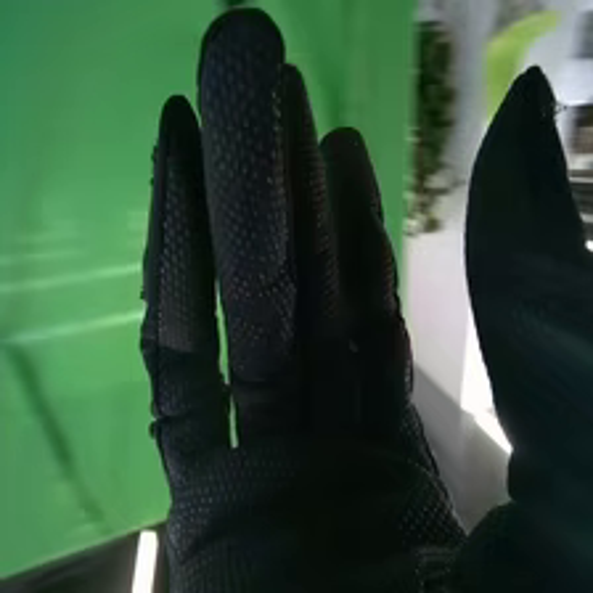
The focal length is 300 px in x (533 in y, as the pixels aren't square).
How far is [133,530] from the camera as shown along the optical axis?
1302 millimetres

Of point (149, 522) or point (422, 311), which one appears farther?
point (422, 311)

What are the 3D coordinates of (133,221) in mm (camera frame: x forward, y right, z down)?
(1109, -619, -155)

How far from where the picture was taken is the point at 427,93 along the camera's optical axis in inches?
101.95

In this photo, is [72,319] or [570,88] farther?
[570,88]

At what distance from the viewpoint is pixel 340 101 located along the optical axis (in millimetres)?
1177

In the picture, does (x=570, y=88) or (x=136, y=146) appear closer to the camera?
(x=136, y=146)

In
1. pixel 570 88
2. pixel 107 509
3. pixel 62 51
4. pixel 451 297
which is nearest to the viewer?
pixel 62 51

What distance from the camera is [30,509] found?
1.136 meters

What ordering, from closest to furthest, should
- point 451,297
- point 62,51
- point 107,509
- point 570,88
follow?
1. point 62,51
2. point 107,509
3. point 570,88
4. point 451,297

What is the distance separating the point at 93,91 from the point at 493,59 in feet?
9.205

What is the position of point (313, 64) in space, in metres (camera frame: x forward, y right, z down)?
(1.140, 0.054, -0.494)

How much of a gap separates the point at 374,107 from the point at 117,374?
118.6 cm

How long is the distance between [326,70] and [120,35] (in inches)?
28.58

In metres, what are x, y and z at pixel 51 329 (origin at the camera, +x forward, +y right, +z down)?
(1.073, -0.898, 0.071)

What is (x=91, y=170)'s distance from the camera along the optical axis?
1.038m

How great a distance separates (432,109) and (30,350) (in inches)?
111.92

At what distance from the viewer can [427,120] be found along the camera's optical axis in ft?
8.621

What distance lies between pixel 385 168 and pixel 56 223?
1.230m

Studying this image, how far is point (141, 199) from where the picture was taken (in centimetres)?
110.4

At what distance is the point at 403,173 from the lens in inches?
49.66

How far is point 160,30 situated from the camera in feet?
3.369

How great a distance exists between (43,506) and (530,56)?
335.6 centimetres
